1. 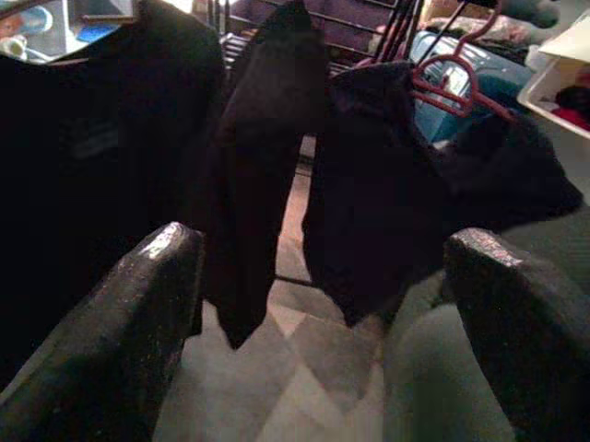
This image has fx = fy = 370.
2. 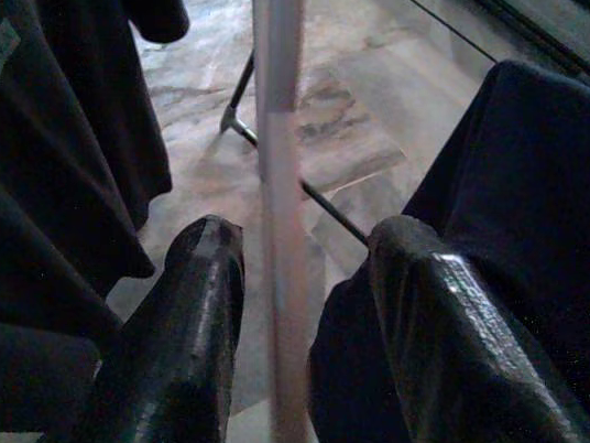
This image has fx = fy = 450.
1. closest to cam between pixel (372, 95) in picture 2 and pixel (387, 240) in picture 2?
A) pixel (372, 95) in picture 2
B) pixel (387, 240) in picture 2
B
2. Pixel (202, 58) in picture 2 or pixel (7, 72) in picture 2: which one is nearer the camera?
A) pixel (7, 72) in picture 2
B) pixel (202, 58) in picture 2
A
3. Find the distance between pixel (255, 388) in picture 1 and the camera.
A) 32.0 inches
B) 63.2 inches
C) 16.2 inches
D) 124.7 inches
A
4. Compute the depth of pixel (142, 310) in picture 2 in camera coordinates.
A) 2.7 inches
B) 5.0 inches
A
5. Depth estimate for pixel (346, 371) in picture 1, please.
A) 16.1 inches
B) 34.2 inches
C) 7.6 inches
B
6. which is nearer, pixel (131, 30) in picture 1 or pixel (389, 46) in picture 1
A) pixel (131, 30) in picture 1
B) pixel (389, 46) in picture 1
A
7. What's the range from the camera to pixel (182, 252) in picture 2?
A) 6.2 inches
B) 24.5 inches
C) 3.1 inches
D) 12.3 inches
C
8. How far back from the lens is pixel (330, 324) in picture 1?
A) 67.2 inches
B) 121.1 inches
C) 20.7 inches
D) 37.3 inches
D
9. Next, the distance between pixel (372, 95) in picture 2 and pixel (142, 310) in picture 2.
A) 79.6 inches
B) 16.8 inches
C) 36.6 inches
C
